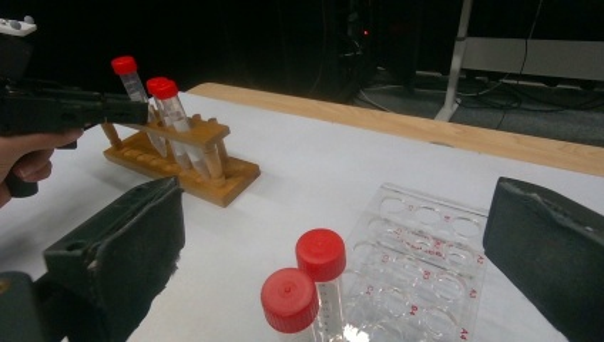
(1) Find the real distance, not the image one, between the point at (335, 54) and the point at (429, 147). In centimetres, please. Reply in plain English.
Solution: Close to 136.0 centimetres.
(2) The point at (221, 211) from the point at (60, 118), distance? In centimetres, please. Reply in plain English.
Solution: Roughly 16.8 centimetres in a straight line.
(3) From this vantage point, how far off is the point at (589, 201)? In centimetres, please. Reply in plain English.
Solution: That's 29.1 centimetres.
